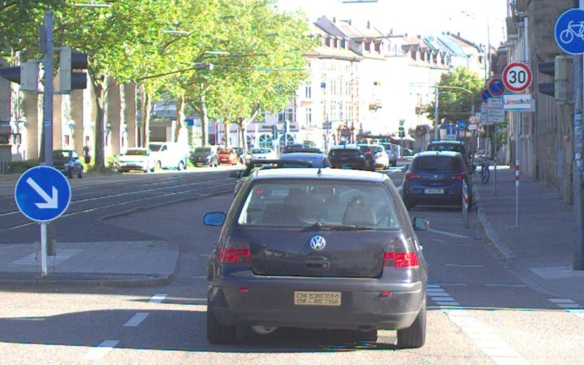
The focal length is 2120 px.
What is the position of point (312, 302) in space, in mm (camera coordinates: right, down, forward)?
(148, 863, 15390)

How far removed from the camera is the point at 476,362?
15619mm

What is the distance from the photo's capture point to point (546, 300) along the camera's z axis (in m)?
22.4

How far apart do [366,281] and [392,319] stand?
33 centimetres

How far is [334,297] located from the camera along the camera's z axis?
15.5 meters

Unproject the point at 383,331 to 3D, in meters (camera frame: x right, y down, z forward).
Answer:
(0.67, 1.08, 15.49)

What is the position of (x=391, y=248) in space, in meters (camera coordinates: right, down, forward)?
(0.73, 0.48, 15.43)

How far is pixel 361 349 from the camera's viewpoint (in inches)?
651

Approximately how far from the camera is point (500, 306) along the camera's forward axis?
21738mm

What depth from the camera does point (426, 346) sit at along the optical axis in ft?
52.2

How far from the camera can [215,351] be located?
16.1 m

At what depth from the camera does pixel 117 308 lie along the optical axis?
1991 cm

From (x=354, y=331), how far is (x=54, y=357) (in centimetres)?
218

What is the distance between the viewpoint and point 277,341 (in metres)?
15.7
